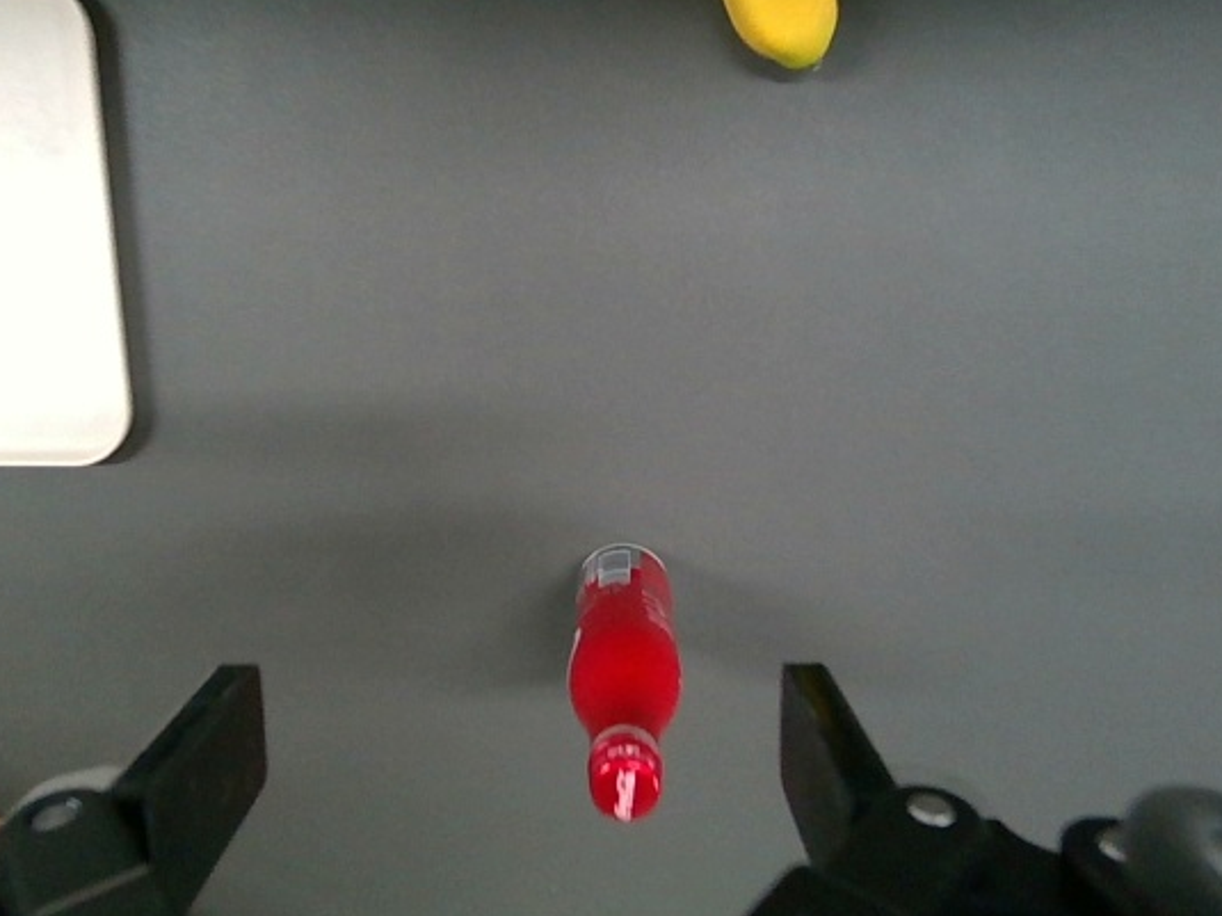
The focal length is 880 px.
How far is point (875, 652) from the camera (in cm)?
51.1
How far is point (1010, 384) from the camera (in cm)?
47.8
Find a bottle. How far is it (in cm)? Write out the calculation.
Pixel: (626, 679)
Endpoints: (569, 683), (679, 683)
Span in the image = 679 − 569 = 110 px
Actual span ≈ 4.8 cm
Depth = focal length × actual span / span in the image = 880 × 4.8 / 110 = 38.4 cm
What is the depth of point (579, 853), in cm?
54.5
